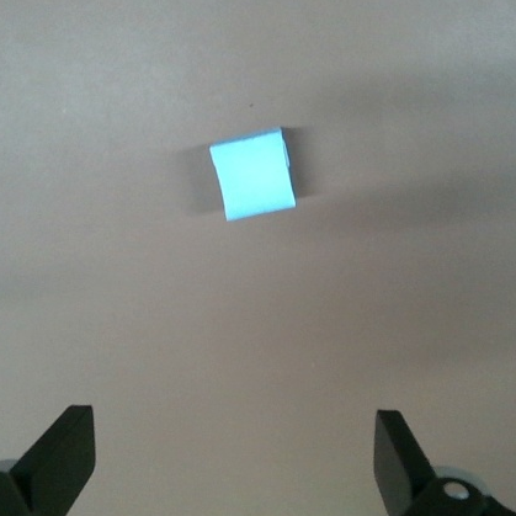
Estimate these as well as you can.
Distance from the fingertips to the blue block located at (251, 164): 26 cm.
